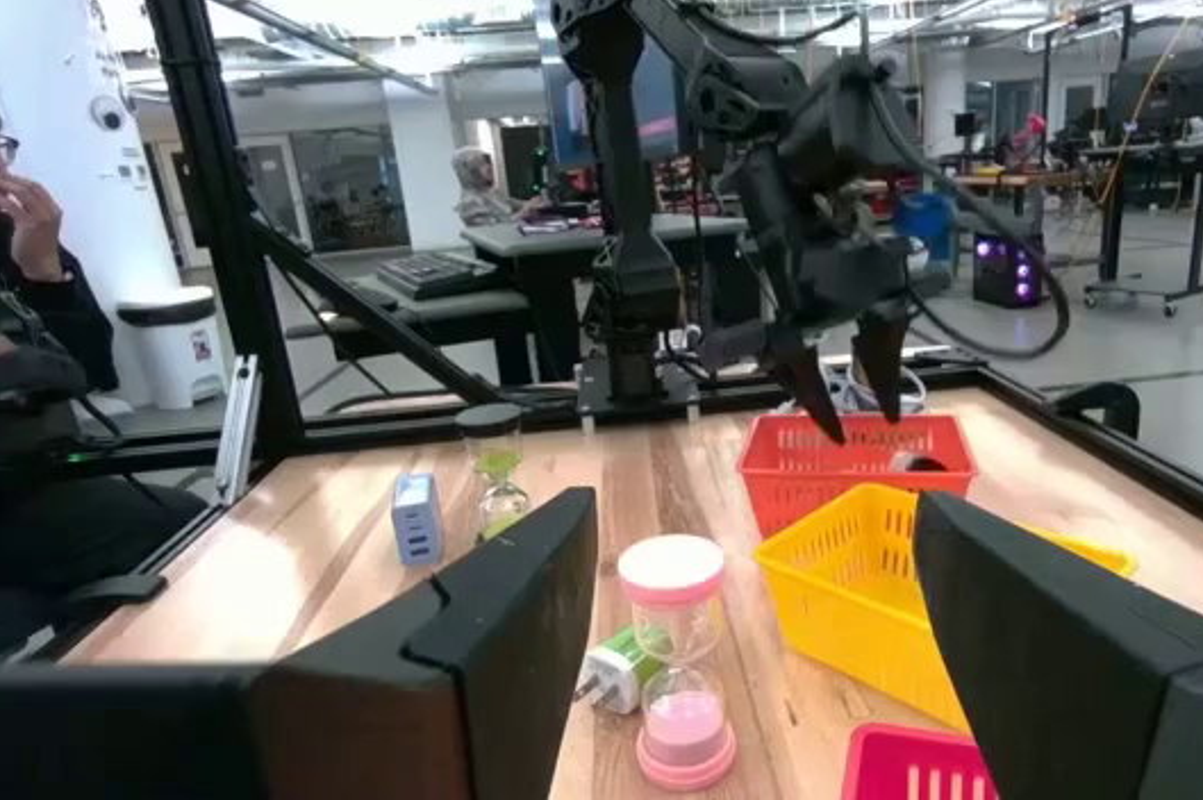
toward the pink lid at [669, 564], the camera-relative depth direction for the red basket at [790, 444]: closer
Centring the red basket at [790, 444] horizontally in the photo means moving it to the left.
